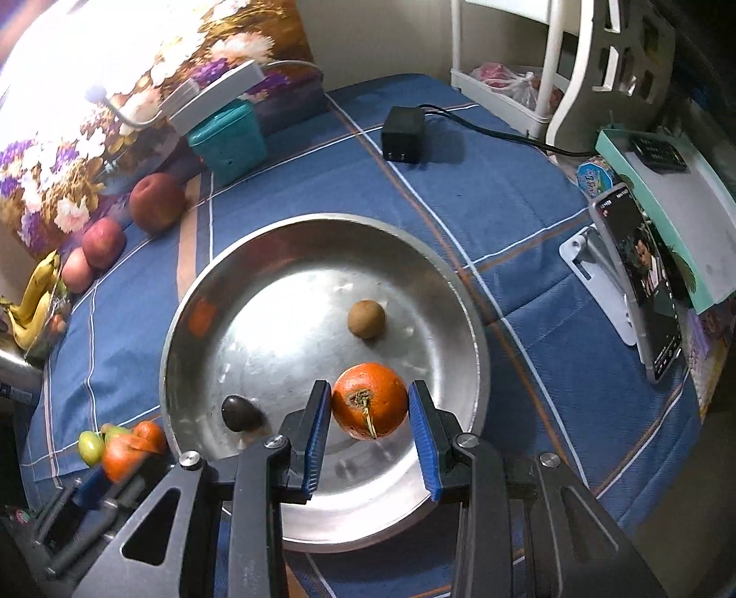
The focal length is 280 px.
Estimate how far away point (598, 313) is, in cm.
17.5
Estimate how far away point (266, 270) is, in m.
0.217
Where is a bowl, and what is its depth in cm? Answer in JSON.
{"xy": [460, 294], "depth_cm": 16.4}
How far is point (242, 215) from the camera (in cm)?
25.4
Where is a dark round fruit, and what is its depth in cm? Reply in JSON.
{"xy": [239, 413], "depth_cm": 16.8}
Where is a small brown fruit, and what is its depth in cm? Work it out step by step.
Pixel: (366, 319)
Opposite edges: (366, 299), (366, 341)
Size in the image = 341 - 299 = 42 px
Physical size ≈ 2.7 cm
Depth = focal length * physical size / size in the image = 280 * 2.7 / 42 = 18.0 cm
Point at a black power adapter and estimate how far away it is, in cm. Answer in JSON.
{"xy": [404, 134], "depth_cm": 22.4}
